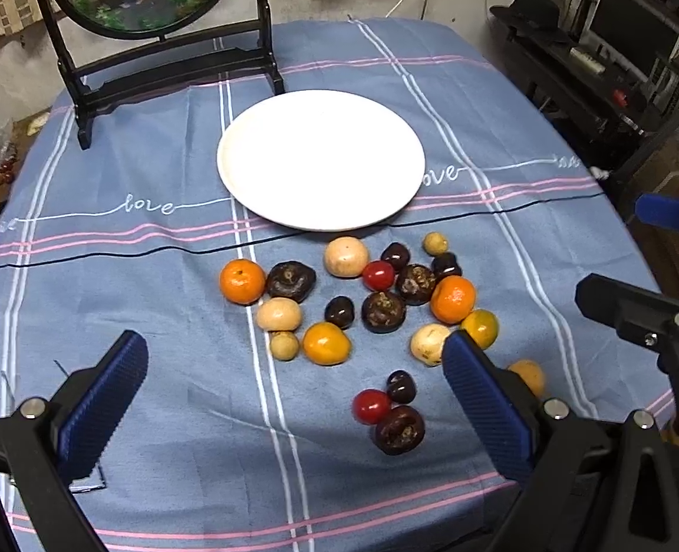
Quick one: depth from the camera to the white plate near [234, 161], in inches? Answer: 16.7
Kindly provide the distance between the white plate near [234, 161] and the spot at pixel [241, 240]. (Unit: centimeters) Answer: 11.2
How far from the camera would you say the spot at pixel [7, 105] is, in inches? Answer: 32.8
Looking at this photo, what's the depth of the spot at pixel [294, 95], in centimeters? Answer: 47.9
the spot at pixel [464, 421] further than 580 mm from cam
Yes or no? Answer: no
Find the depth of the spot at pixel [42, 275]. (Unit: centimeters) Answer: 33.3
